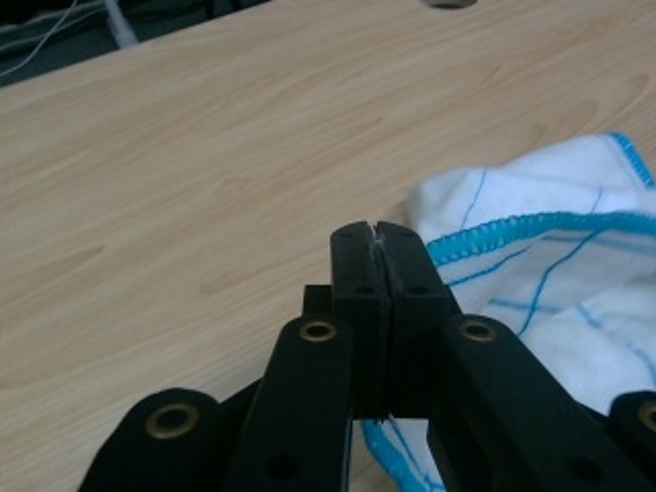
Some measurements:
[request] How much distance separates the camera from pixel (210, 39)? A rough figure will do.
[reply] 352 millimeters
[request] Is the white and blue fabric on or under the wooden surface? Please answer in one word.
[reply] On
[request] Which of these two is further from the camera: pixel (570, 220), pixel (365, 23)?
[reply] pixel (365, 23)
[request] Ranking the cloth @ (613, 298) and pixel (396, 218) by distance from the camera, which comes out farther?
[reply] pixel (396, 218)
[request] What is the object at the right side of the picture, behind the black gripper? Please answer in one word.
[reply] Cloth
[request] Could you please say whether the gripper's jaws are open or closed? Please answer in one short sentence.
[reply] The gripper's jaws are closed.
[request] Pixel (76, 50) is how far from the camera? A rough figure will do.
[reply] 1544 millimeters
